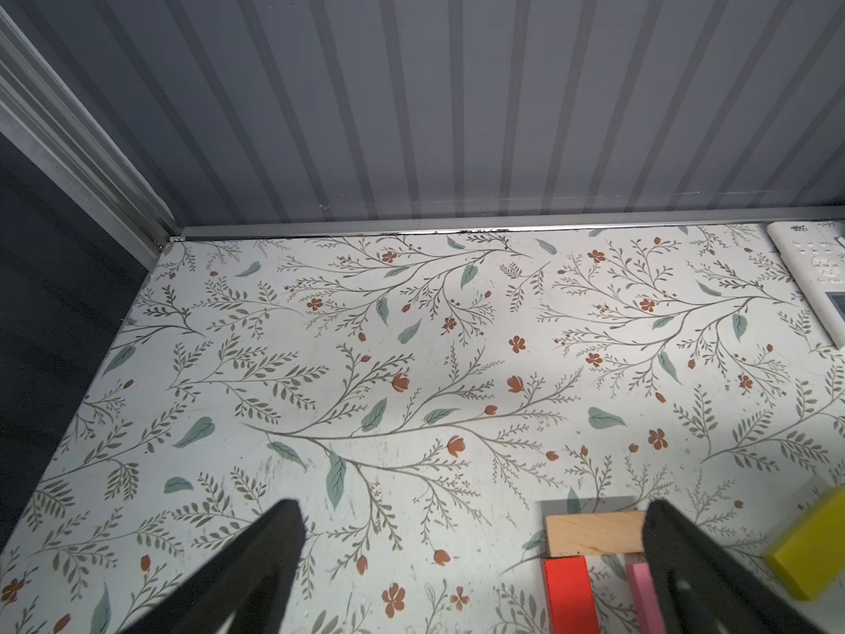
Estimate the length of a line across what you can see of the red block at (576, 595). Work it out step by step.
Real size ≈ 2.9 cm
Edges: (549, 599), (592, 594)
Size in pixels = √((592 - 549)² + (599 - 594)²) = 43 px
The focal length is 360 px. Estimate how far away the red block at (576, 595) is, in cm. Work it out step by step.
Depth = focal length · real size / size in pixels = 360 · 2.9 / 43 = 24.3 cm
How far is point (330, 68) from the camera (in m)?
0.331
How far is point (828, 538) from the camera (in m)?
0.256
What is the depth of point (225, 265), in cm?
40.0
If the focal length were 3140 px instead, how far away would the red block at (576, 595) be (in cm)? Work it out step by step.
Depth = focal length · real size / size in pixels = 3140 · 2.9 / 43 = 211.8 cm
